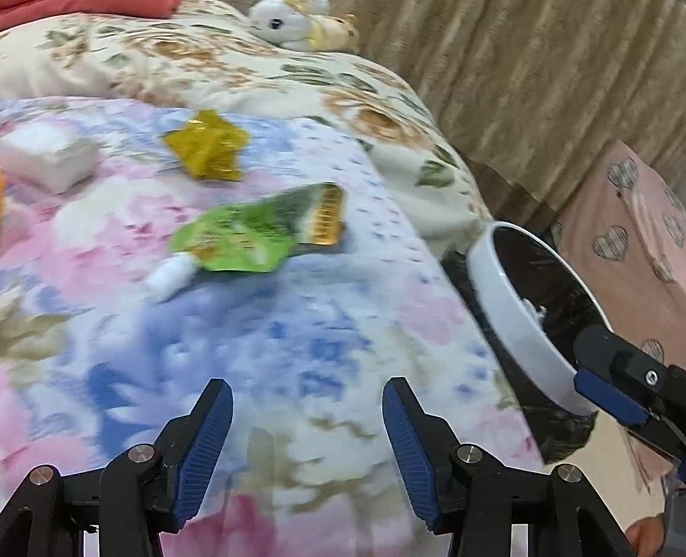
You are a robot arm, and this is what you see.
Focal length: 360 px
Q1. Tell me how far into the scene the floral bedspread at (x=264, y=331) sits, measured from the camera. In centimetres, please. Return JSON.
A1. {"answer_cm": 17.9}

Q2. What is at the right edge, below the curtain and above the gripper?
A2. Pink fabric with a heart pattern

Q3. I want to know how far pixel (x=610, y=347) is from the camera. In centimetres, please. Return JSON.
A3. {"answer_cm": 11.7}

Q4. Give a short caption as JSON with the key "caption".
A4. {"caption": "Gripper over a floral surface scattered with wrappers and other small items"}

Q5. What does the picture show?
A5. Black and blue gripper fingers reach over a floral-patterned surface with a few wrappers and small white items on it, beside a bin lined with a black bag.

Q6. Roughly how far is the bin at (x=513, y=320) from the white bunny at (x=293, y=18) in the actual scene? In centimetres, please. Return JSON.
A6. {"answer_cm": 74.0}

Q7. farther from camera: the white bunny at (x=293, y=18) than the crumpled yellow wrapper at (x=205, y=146)? Return JSON.
A7. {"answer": true}

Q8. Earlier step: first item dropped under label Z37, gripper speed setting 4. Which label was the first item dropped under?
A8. The first item was dropped under label Z37.

